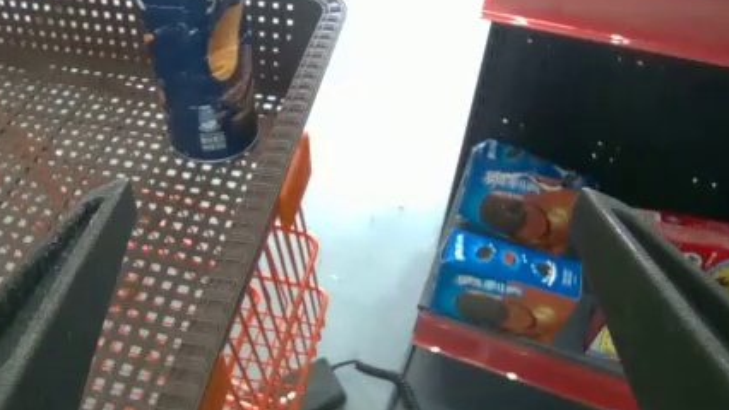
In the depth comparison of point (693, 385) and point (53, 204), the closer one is point (693, 385).
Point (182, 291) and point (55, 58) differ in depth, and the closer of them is point (182, 291).
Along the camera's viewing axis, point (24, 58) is 45.9 centimetres out.
